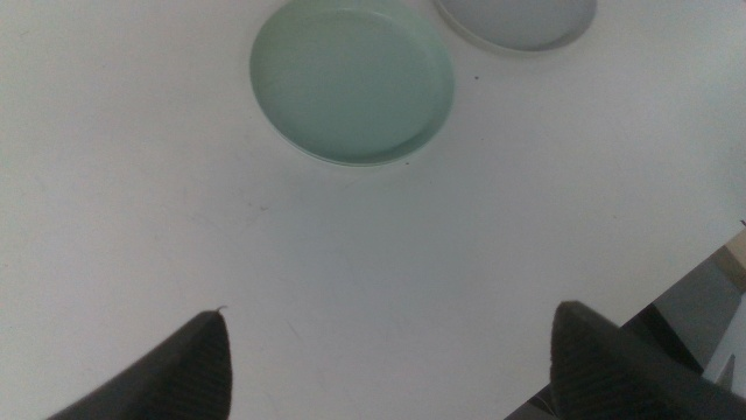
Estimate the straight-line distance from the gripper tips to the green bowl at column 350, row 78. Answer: It's 399 millimetres.
